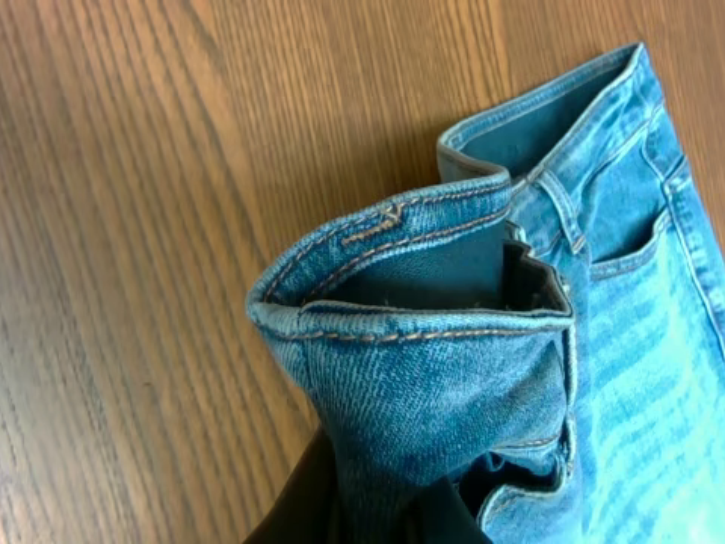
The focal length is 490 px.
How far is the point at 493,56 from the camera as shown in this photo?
0.277 metres

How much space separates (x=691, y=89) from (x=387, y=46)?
0.242m

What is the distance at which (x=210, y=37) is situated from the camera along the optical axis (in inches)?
8.58

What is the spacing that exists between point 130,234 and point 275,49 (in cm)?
10.7

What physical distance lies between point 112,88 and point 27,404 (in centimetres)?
12.9

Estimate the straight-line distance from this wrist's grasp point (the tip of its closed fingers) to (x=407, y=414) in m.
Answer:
0.024

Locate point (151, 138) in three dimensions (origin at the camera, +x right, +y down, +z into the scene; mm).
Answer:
(-89, -56, 208)

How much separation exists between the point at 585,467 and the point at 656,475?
72 millimetres

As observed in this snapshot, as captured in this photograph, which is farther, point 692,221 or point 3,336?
point 692,221

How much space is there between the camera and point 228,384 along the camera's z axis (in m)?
0.216

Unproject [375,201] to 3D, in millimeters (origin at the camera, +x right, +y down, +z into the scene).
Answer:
(7, -35, 246)

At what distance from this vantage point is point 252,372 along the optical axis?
0.220 meters

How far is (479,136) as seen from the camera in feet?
0.874

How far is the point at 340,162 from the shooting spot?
23.9 cm

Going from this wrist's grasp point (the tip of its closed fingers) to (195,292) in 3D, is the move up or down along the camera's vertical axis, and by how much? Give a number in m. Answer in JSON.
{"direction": "up", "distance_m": 0.025}

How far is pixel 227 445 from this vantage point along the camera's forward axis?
215 mm

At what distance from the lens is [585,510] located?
0.944ft

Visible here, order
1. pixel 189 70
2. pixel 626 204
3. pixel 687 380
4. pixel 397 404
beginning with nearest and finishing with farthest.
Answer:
pixel 397 404, pixel 189 70, pixel 626 204, pixel 687 380

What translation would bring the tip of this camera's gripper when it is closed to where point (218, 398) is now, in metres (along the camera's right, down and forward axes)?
(-0.064, 0.021, 0.119)

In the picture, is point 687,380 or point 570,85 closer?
point 570,85

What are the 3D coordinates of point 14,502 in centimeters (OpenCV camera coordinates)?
(-13.1, 8.7, 18.5)

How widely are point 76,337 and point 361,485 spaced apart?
165 mm

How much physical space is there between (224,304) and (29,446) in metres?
0.089

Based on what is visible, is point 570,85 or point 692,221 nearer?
point 570,85

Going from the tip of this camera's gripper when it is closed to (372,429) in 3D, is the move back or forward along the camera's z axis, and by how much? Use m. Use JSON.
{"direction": "back", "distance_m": 0.021}

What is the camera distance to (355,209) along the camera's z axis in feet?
0.792

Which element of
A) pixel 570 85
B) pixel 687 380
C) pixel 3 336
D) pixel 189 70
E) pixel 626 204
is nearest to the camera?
pixel 3 336
